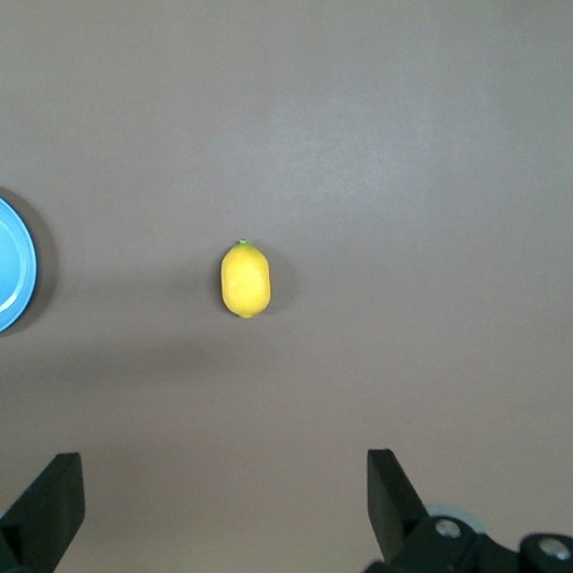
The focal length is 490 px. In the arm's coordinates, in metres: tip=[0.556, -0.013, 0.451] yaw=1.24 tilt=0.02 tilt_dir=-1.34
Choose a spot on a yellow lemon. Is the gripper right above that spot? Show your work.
Yellow lemon: at (245, 267)
Spot straight below the gripper: (252, 288)
Gap right in the image ≈ -0.007 m
Gap up in the image ≈ 0.025 m
Image right, in the arm's axes = (cos(yaw), sin(yaw)) = (cos(1.24), sin(1.24)) = (0.325, 0.946)
Image up, in the arm's axes = (-sin(yaw), cos(yaw)) = (-0.946, 0.325)
Move = gap right * image right + gap up * image up = -0.007 * (0.325, 0.946) + 0.025 * (-0.946, 0.325) = (-0.026, 0.002) m
New position = tip + move = (0.556, -0.013) + (-0.026, 0.002) = (0.530, -0.011) m
Distance to move = sqrt((-0.026)^2 + 0.002^2) = 0.026 m
Lined up (within 0.02 m)? 0.026 >= 0.02, so no
